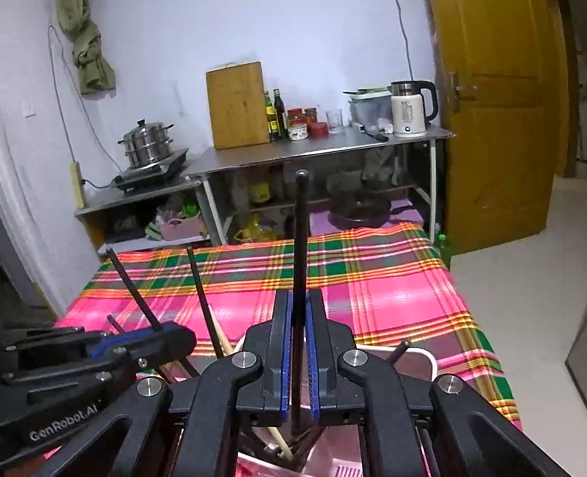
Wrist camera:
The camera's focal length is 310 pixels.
Q1. Find the distance between the point at (161, 161) and the camera. Tell me briefly.
A1. Depth: 1.303 m.

Q2. Find the distance between the point at (495, 9) and the camera. Tell me briefly.
A2. Depth: 0.905 m.

Q3. Find the distance between the point at (426, 283) and the camera. Tell me briefly.
A3. Depth: 0.435 m.

Q4. Find the distance between the point at (280, 339) and the camera. Tell me briefly.
A4. Depth: 0.089 m.

Q5. Find the distance between the point at (220, 72) and the camera. Tell me briefly.
A5. Depth: 1.401 m.

Q6. Find the distance between the point at (65, 110) and the camera. Tell me briefly.
A6. Depth: 1.143 m.

Q7. Checking: how far is the point at (365, 413) from my camera right now? Tell me briefly.
A7. Estimated at 0.067 m.

Q8. Could you tell me how far apart the point at (161, 161) and the point at (65, 110) really are? Tell me briefly.
A8. roughly 0.641 m

